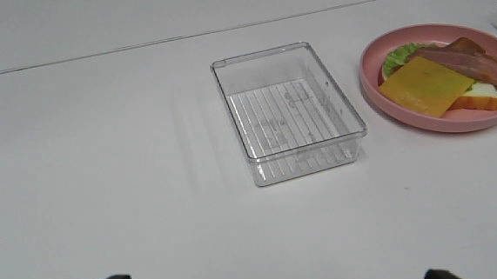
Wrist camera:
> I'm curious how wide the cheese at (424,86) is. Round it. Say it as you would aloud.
Eight centimetres.
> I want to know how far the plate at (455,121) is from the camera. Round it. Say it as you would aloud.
Forty-nine centimetres.
